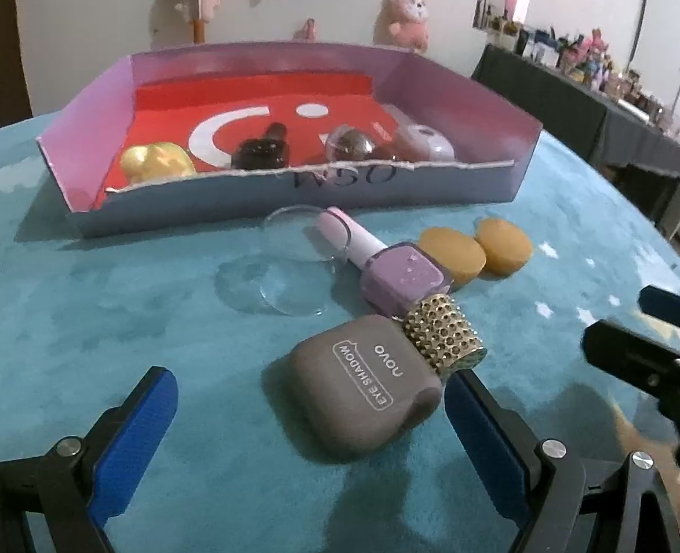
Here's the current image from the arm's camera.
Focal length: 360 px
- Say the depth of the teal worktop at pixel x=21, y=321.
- 4.9 in
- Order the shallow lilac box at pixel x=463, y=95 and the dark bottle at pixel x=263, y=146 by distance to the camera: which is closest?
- The dark bottle
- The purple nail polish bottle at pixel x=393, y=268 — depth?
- 6.4 in
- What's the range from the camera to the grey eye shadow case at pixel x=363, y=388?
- 4.6 in
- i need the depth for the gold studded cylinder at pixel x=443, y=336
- 5.4 in
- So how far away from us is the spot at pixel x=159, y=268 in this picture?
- 6.5 in
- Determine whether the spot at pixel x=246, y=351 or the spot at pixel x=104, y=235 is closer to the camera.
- The spot at pixel x=246, y=351
